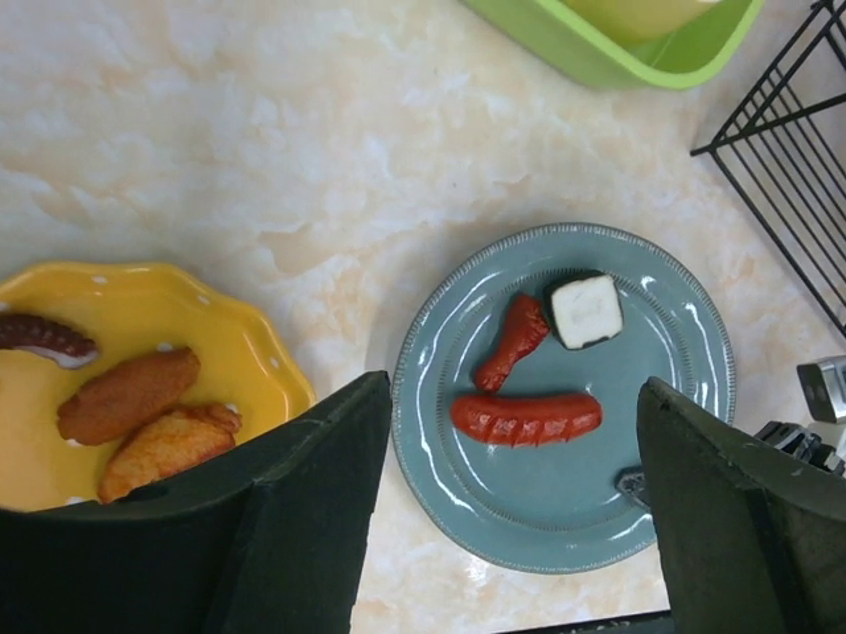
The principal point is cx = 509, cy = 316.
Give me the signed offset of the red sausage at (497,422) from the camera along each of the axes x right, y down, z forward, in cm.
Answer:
(-0.7, 6.2, 33.7)
